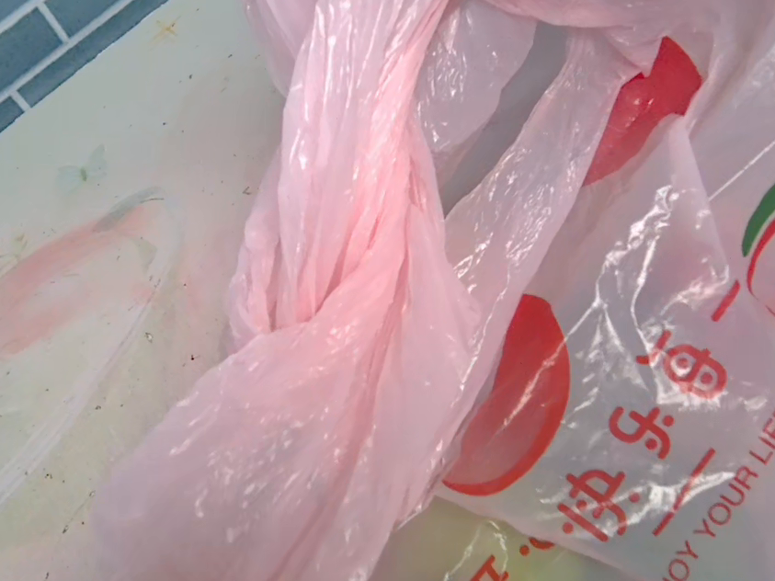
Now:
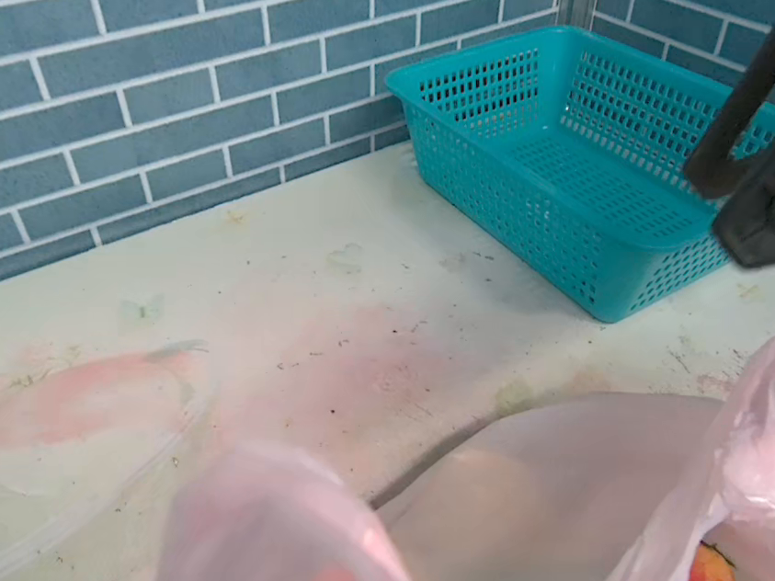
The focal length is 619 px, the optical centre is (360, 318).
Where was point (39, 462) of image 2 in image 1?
[8, 375]
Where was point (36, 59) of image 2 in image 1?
out of view
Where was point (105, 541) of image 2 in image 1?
[91, 444]
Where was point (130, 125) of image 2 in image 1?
out of view
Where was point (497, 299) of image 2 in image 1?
hidden
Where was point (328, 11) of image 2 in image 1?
out of view
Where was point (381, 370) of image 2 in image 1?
hidden
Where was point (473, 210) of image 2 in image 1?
out of view
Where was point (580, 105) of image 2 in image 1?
out of view
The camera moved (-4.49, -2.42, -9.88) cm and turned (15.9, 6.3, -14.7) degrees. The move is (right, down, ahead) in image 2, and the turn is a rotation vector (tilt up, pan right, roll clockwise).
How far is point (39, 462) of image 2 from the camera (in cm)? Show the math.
Match in image 1: (8, 375)
Lens distortion: small, but non-square pixels can throw off triangulation
Depth by eye ≈ 44.7 cm
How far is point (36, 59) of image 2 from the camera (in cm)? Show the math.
Match in image 1: out of view, so can't triangulate
Depth by eye ≈ 53.5 cm
